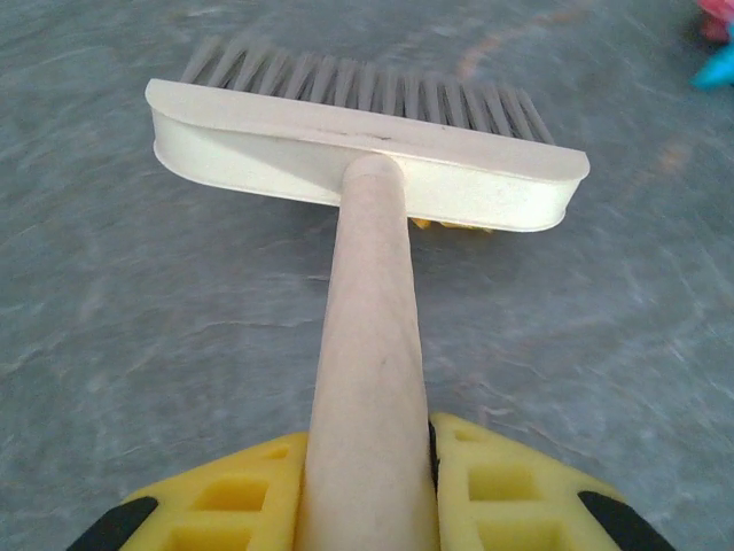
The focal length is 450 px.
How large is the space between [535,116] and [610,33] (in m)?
0.102

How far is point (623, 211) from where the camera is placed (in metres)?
0.213

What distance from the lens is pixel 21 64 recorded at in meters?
0.294

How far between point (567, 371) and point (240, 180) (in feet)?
0.520

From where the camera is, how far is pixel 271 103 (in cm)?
15.0

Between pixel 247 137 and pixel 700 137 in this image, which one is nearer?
pixel 247 137

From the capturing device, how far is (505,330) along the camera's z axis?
8.15 inches

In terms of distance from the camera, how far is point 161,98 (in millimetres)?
146

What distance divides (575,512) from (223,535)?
0.159 ft

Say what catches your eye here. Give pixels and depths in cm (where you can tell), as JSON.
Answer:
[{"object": "small orange scrap", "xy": [449, 225]}, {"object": "brush handle", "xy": [373, 380], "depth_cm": 8.2}]

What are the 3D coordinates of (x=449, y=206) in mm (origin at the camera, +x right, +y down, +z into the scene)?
(30, -24, 156)

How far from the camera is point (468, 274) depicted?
216 millimetres

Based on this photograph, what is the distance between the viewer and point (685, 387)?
190 millimetres

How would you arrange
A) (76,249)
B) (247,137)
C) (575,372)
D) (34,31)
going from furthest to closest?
(34,31), (76,249), (575,372), (247,137)

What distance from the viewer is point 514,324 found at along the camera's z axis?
0.207 meters

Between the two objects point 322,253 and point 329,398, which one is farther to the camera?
point 322,253

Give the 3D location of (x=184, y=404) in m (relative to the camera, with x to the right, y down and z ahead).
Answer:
(-0.087, 0.063, 0.219)

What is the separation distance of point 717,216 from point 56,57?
39.0 centimetres
